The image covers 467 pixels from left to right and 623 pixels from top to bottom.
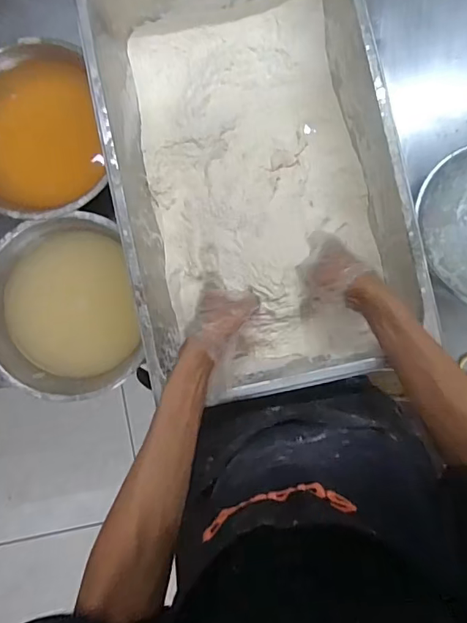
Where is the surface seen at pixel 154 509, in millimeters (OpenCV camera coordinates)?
(-66, 167, 440)

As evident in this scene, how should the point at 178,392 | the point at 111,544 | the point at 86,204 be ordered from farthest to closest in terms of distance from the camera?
the point at 86,204, the point at 178,392, the point at 111,544

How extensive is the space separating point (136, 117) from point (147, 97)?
0.044 metres

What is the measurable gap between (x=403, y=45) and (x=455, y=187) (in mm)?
226

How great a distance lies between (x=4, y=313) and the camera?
0.635 meters

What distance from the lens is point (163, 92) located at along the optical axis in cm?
64.6

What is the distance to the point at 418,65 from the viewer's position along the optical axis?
25.10 inches

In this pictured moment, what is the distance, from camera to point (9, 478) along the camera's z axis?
1.643m

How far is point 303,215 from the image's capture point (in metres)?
0.605

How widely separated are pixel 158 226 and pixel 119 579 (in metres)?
0.390

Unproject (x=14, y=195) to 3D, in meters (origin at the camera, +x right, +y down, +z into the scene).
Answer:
(-0.310, -0.169, 0.674)

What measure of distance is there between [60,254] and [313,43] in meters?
0.456

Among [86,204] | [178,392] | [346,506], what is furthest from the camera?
[86,204]

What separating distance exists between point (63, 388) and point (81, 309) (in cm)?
10.4

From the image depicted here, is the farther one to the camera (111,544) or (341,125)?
(341,125)

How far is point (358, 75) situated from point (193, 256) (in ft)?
1.023

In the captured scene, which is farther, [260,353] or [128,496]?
[260,353]

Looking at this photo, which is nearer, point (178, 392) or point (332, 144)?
point (178, 392)

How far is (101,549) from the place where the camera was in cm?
41.9

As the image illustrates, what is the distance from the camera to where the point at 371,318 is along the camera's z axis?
49.7cm

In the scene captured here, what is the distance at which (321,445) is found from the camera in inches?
20.06

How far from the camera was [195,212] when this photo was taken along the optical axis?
2.039 ft

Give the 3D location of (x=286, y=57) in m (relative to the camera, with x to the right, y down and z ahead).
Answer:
(0.076, -0.370, 0.635)
